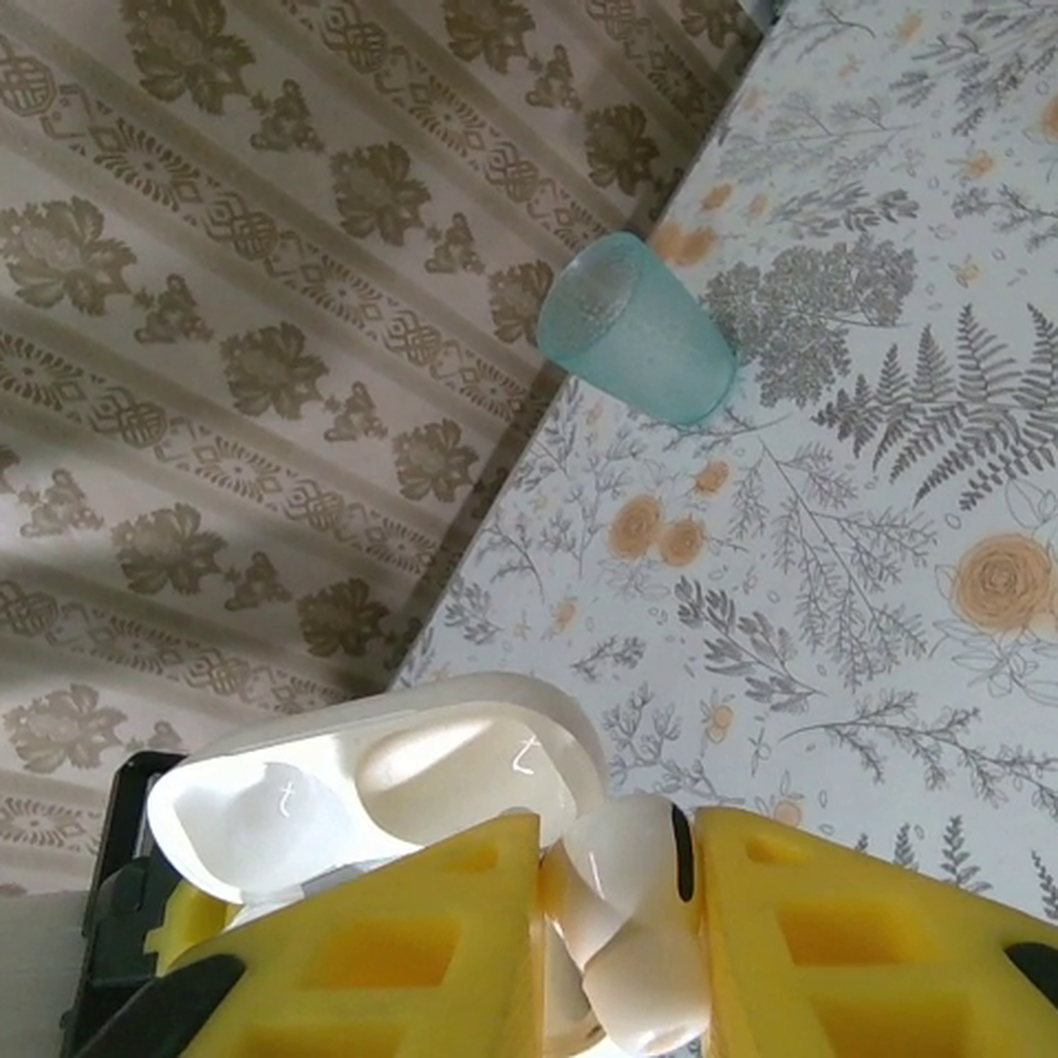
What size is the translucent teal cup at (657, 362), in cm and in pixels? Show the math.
Actual size ~ 11.1 cm
Edges: (565, 270), (708, 413)
Size in the image = sqrt((708 - 565)**2 + (413 - 270)**2) = 202 px
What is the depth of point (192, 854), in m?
0.11
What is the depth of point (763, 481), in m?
0.45
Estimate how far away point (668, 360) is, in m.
0.45
